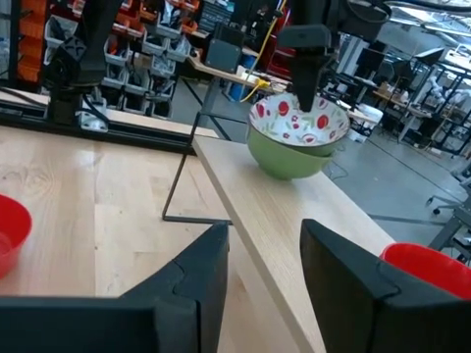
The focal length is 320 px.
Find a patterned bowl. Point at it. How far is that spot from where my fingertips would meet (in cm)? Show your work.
Where the fingertips would meet: pixel (262, 231), depth ≈ 10.9 cm
Patterned bowl: pixel (306, 130), depth ≈ 42.7 cm
Ahead = object depth − fingertip depth = 42.7 − 10.9 = 31.8 cm
Right of the fingertips ≈ 9.1 cm
Down from the fingertips ≈ -8.2 cm
Straight-line distance = √(ahead² + right² + down²) = √(31.8² + 9.1² + (-8.2)²) = 34.1 cm
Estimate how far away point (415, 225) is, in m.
2.852
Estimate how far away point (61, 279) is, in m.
0.340
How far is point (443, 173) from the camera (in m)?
4.642
